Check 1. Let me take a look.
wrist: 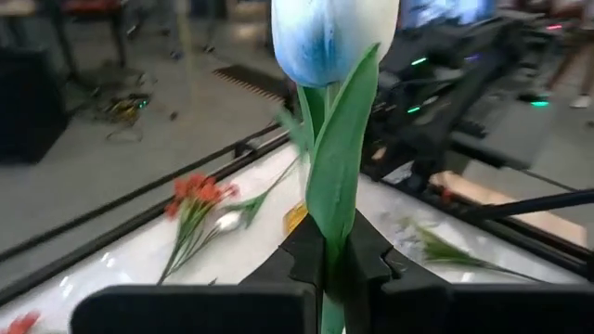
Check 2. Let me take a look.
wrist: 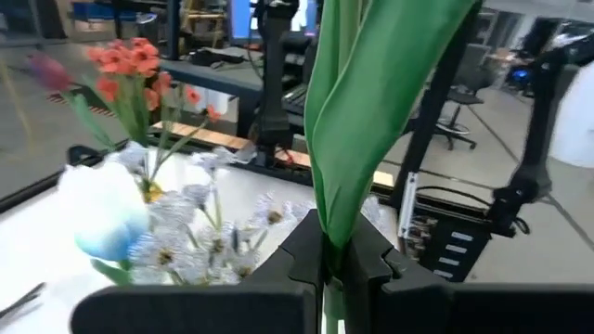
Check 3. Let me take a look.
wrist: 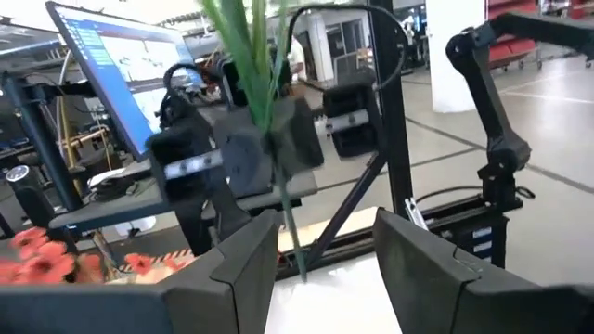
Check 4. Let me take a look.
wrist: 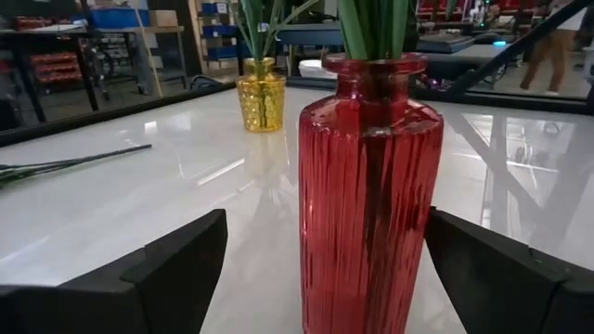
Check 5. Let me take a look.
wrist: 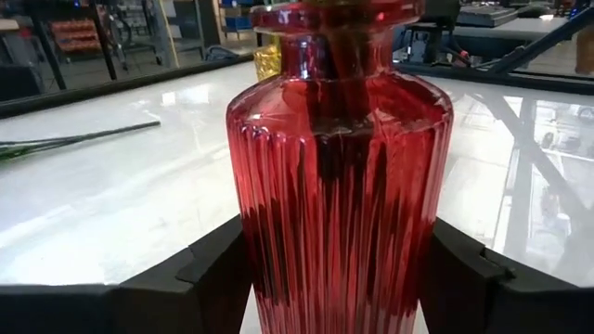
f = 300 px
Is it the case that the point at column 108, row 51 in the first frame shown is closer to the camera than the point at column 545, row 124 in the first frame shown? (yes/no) no
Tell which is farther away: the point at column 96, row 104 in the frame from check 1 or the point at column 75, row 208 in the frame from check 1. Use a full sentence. The point at column 96, row 104 in the frame from check 1 sits farther back.
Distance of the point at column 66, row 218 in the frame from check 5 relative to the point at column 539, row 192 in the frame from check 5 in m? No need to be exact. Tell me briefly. 0.4m or so.
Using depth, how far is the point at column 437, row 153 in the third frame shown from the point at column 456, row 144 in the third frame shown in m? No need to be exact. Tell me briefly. 0.3m
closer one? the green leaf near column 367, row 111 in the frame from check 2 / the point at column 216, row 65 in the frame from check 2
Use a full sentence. The green leaf near column 367, row 111 in the frame from check 2 is closer.
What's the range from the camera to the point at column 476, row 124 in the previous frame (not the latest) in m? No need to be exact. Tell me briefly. The depth is 0.5m.
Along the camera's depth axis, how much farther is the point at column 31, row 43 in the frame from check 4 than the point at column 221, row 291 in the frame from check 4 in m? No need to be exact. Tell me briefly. Around 2.4m, I think.
